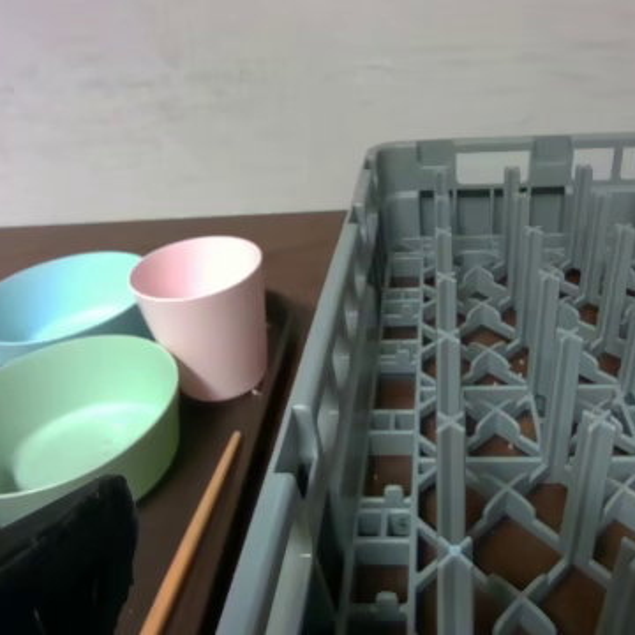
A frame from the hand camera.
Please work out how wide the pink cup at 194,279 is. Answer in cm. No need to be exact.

7

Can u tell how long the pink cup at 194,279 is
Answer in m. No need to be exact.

0.10

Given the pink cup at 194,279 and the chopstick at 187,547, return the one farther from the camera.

pink cup

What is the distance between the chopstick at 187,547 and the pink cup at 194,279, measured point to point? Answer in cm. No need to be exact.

17

